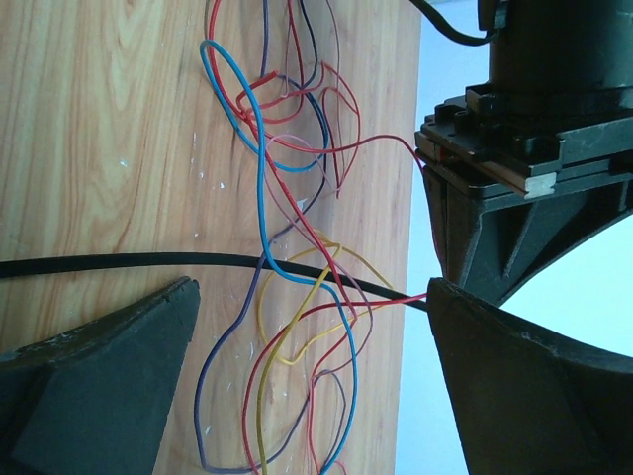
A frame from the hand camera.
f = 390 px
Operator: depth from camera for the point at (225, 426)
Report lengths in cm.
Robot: 18.5
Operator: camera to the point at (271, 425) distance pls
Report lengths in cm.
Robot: 23.0
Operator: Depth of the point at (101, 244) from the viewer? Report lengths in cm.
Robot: 12.0
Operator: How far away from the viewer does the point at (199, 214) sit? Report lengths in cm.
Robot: 16.2
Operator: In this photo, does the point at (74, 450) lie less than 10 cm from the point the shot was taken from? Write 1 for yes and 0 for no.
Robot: 1
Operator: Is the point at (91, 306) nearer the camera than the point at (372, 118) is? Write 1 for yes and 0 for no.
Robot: 1
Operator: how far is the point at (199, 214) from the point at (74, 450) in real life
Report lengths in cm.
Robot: 10.2
